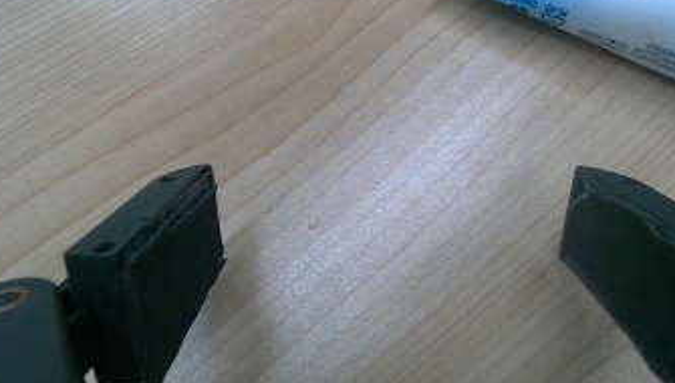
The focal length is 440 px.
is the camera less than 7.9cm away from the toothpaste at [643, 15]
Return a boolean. false
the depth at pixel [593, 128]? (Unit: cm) Depth: 12.1cm.
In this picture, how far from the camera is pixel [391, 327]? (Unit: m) Roughly 0.103m from the viewpoint.
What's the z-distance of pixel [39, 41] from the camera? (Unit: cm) About 14.5cm from the camera.
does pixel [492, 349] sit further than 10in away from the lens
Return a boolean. false
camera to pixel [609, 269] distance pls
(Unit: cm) About 7.8cm from the camera.
